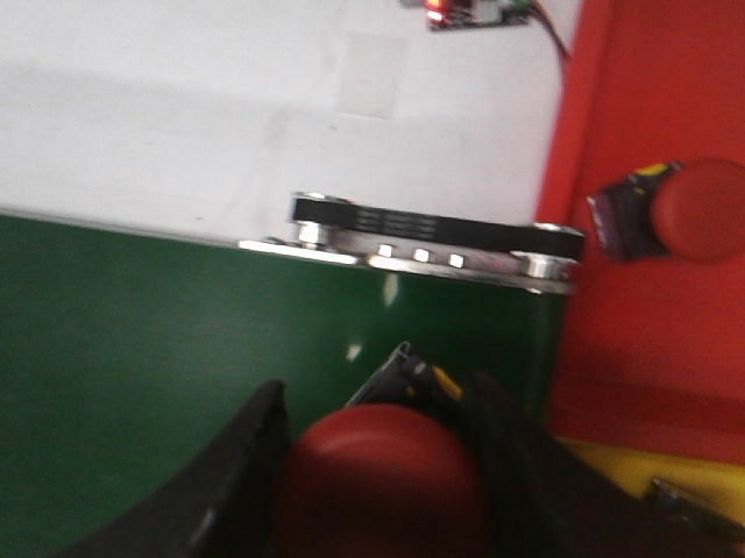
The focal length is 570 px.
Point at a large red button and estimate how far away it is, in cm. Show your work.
Position in the image: (700, 202)
Edges: (698, 161), (698, 259)
Span in the image = 259 − 161 = 98 px
Actual span ≈ 3.5 cm
Depth = focal length × actual span ÷ span in the image = 570 × 3.5 ÷ 98 = 20.4 cm
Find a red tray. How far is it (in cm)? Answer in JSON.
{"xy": [650, 374], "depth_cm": 27.4}
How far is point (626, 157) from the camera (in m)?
0.276
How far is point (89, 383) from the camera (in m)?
0.216
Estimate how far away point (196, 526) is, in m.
0.067
